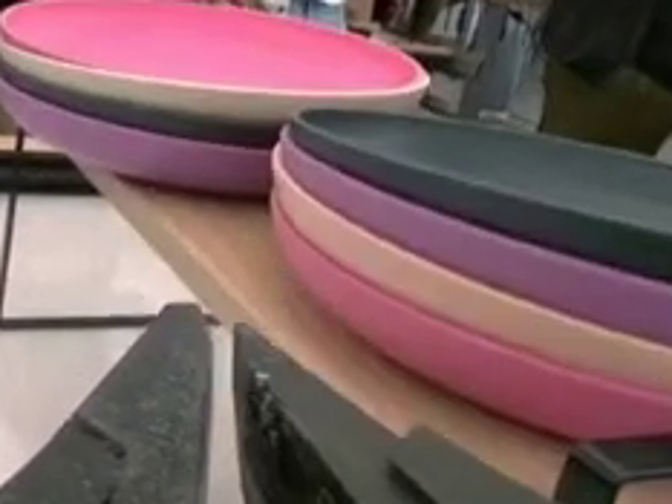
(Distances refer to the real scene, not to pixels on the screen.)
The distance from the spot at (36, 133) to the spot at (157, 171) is 5.9 centimeters.
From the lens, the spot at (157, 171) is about 34.9 centimeters away.
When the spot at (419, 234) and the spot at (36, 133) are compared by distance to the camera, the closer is the spot at (419, 234).
